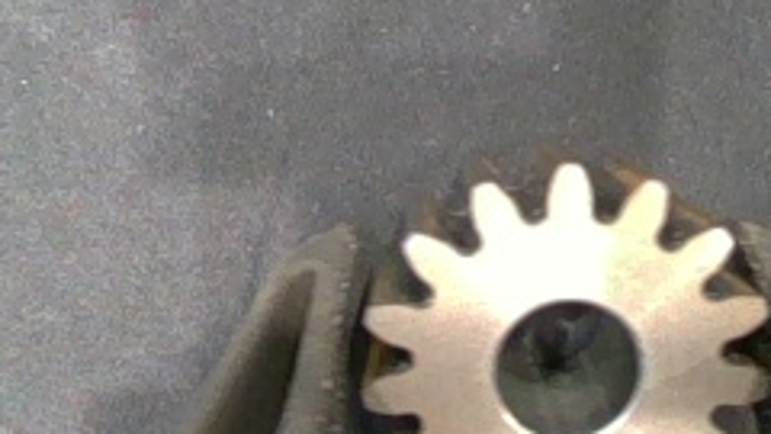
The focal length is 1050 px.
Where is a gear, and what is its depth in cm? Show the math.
Pixel: (570, 380)
Edge pixels: (409, 360), (730, 360)
Size in the image = 730 − 409 = 321 px
True size ≈ 3.3 cm
Depth = focal length × true size ÷ size in the image = 1050 × 3.3 ÷ 321 = 10.8 cm
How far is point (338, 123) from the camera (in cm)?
12.4
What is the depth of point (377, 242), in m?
0.128
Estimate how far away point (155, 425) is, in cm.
13.4
